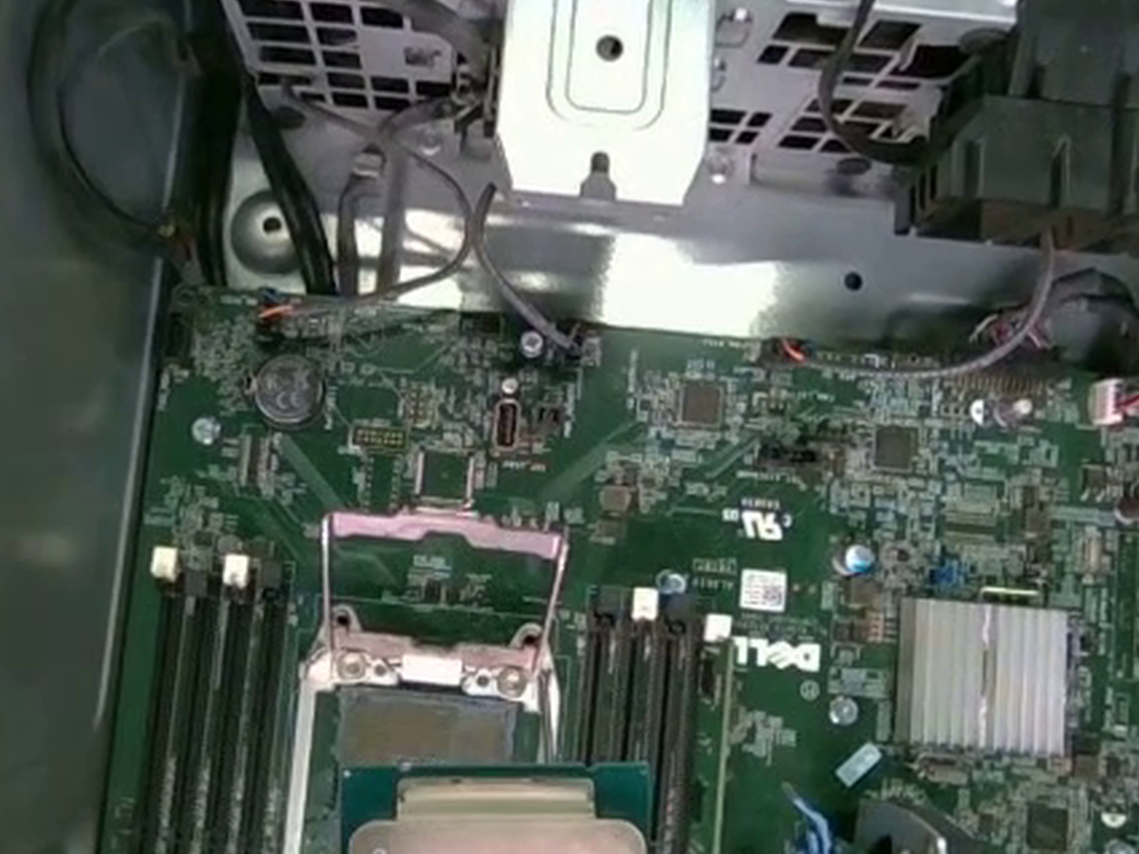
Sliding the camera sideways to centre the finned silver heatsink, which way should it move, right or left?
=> Right
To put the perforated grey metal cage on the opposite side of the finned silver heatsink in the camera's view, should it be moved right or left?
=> Right
